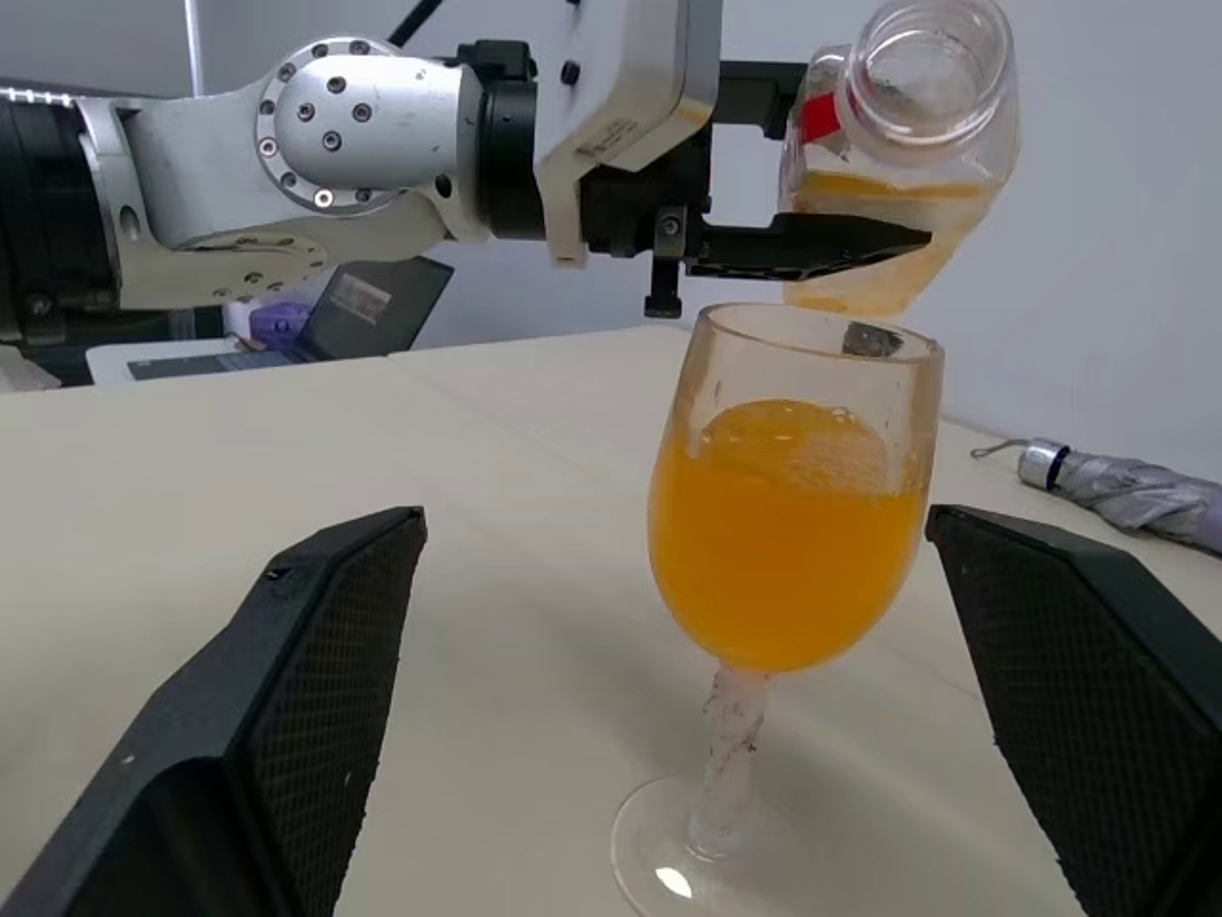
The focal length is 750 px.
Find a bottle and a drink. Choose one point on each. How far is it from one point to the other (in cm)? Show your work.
Bottle: pixel (902, 138), depth ≈ 18.6 cm
Drink: pixel (783, 539), depth ≈ 17.0 cm
Offset across the image ≈ 10.4 cm
Depth offset = 18.6 - 17.0 = 1.6 cm
Total distance = sqrt(offset across the image^2 + depth offset^2) = sqrt(10.4^2 + 1.6^2) = 10.5 cm
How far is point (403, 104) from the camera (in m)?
0.23
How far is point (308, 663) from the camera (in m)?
0.07
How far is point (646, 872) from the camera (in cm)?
23.5
